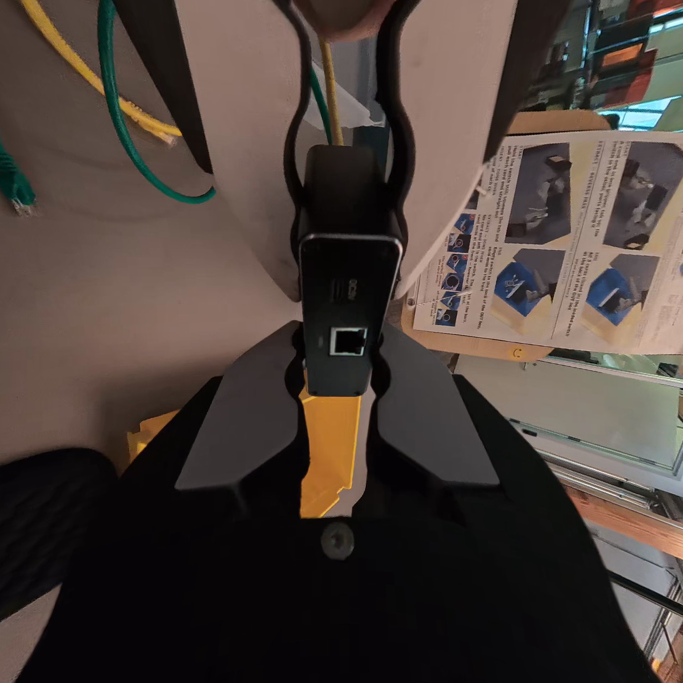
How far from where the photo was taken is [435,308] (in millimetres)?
463

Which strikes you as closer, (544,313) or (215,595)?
(215,595)

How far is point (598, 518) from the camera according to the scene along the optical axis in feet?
7.43

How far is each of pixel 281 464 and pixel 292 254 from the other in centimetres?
6.7

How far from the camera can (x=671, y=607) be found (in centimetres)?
125.1

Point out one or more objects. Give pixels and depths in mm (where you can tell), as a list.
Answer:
- switch [347, 266]: 78 mm
- green cord [142, 167]
- printed instruction sheet [554, 240]: 401 mm

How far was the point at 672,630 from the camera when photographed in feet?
10.81

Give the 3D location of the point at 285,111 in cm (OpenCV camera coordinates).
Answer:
(-1.4, -5.8, 7.3)

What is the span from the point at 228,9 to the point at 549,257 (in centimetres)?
47.4

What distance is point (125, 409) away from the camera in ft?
0.95

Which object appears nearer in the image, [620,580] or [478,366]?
[620,580]

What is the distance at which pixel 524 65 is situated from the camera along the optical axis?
0.224 ft

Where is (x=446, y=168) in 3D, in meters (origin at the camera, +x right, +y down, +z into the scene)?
(0.030, -0.050, 0.083)

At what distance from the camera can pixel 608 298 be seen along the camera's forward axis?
15.88 inches

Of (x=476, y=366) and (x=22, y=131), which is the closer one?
(x=22, y=131)

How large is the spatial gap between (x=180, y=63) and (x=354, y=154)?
0.179 ft

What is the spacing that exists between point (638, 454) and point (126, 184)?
4688 millimetres

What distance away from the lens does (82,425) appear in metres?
0.26
